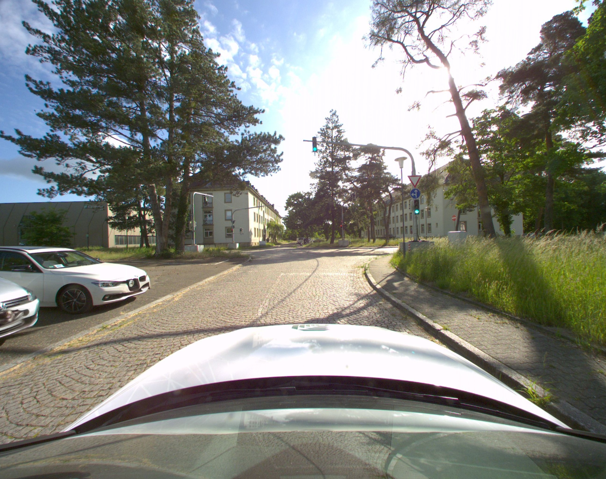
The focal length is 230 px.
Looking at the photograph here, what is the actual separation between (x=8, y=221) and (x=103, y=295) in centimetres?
6879

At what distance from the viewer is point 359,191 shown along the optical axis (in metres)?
34.4

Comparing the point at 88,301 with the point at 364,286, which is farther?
the point at 364,286

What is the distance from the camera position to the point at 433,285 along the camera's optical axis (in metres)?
6.18

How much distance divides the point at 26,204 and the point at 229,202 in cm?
4077

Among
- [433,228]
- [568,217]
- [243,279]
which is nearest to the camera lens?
[243,279]

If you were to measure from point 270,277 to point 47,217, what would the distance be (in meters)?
44.0

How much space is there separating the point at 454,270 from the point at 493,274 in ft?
2.44

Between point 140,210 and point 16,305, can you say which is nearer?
point 16,305

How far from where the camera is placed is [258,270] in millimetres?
11217

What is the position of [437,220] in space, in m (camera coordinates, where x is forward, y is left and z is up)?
(49.14, -28.22, 3.83)

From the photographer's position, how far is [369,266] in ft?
37.3

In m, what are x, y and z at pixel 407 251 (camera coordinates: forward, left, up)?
(11.89, -5.26, -0.68)

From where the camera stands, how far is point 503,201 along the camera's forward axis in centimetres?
2014

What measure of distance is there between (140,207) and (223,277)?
36181 mm

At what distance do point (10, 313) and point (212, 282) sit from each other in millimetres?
5428

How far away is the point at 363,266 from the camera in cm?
1209

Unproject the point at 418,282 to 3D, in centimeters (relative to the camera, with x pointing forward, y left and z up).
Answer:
(692, -340, -133)

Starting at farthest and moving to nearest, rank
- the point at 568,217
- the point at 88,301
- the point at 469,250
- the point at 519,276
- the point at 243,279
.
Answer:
the point at 568,217 → the point at 243,279 → the point at 469,250 → the point at 88,301 → the point at 519,276

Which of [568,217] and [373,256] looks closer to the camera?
[373,256]

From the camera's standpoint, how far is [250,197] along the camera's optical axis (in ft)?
155

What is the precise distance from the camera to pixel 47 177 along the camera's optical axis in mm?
11323

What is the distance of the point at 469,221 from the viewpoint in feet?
153
